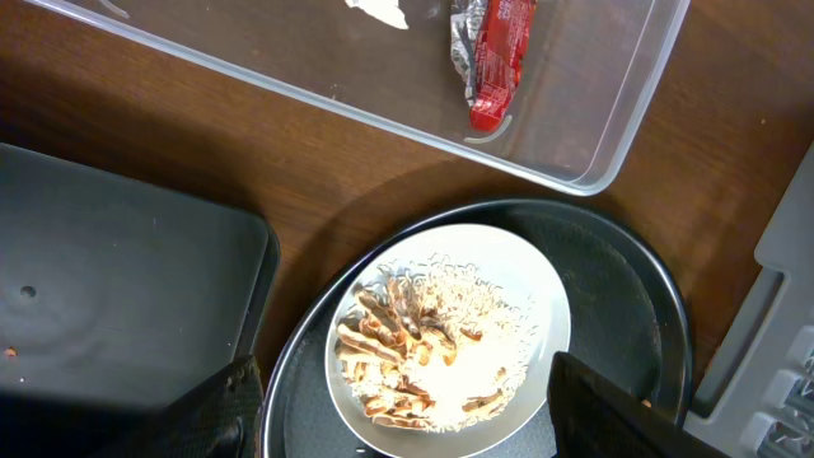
From the wrist camera, does the white plate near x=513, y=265 show up left or right of the gripper? It's right for the white plate.
Ignoring left-right and up-down, how far ahead of the fingers along the tool axis is the white plate? 7.8 inches along the approach axis.
